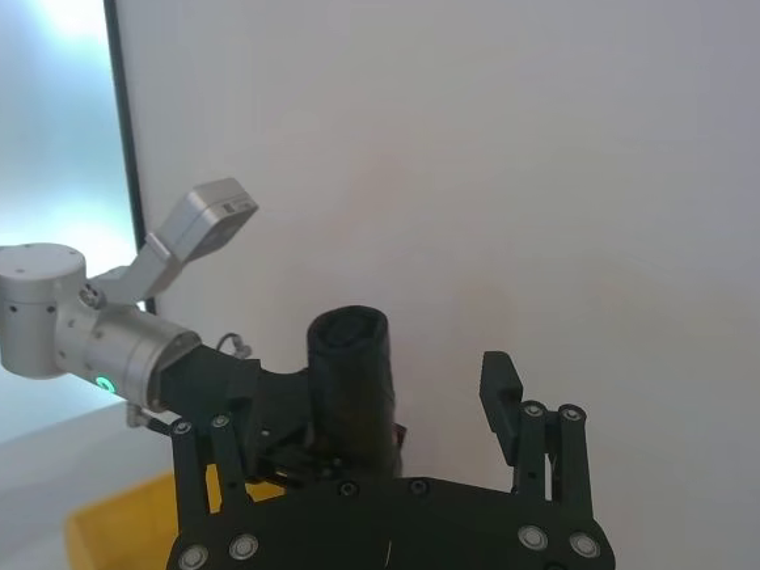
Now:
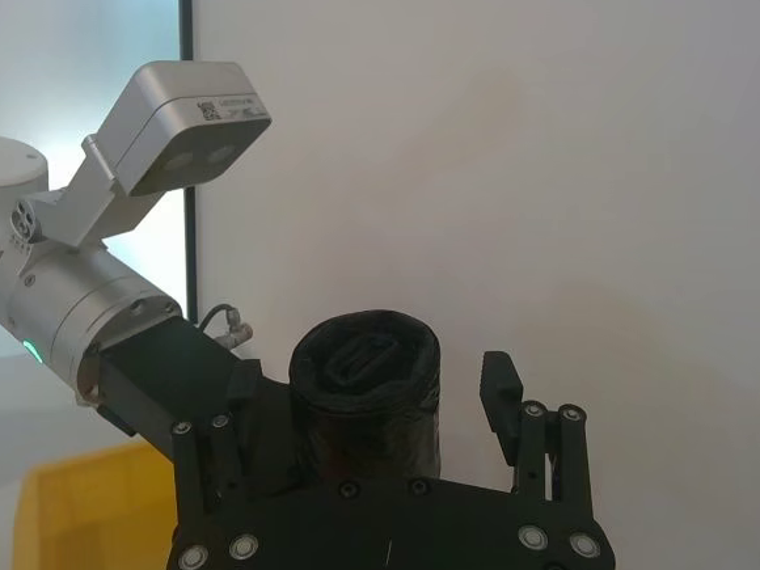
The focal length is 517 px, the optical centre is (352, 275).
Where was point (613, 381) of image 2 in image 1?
[505, 340]
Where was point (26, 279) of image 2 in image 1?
[97, 334]
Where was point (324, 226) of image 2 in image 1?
[277, 274]
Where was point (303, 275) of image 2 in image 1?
[265, 319]
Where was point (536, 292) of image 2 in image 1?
[444, 291]
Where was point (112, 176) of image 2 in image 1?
[168, 253]
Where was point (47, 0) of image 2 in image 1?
out of view
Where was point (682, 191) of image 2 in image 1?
[515, 208]
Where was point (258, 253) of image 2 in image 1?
[221, 309]
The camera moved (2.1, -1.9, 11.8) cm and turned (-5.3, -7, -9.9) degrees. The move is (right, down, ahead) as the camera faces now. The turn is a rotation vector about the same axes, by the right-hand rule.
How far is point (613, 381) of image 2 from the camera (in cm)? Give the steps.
Same point in image 1: (505, 340)
Lens distortion: small
Without the rotation = (505, 340) rotated by (5.3, 7, 9.9) degrees = (564, 325)
Disparity in y = 325 - 381 = -56 px
Pixels from centre = 325 - 275 = 50 px
Depth = (focal length · move down - pixels from centre · move ahead) / disparity = (517 · (-1.9) - 50 · 11.8) / (-56) = (-982.3 - 590) / (-56) = -1572.3 / (-56) = 28.1 cm
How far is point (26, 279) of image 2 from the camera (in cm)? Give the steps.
Same point in image 1: (97, 334)
Lens distortion: small
Without the rotation = (97, 334) rotated by (5.3, 7, 9.9) degrees = (170, 247)
Disparity in x = 170 - 26 = 144 px
Pixels from centre = 170 - 352 = -182 px
Depth = (focal length · move right - pixels from centre · move ahead) / disparity = (517 · 2.1 - (-182) · 11.8) / 144 = (1085.7 - (-2147.6)) / 144 = 3233.3 / 144 = 22.5 cm
